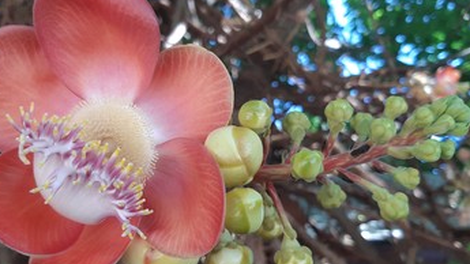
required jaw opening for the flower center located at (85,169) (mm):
40
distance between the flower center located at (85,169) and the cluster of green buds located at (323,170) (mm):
76
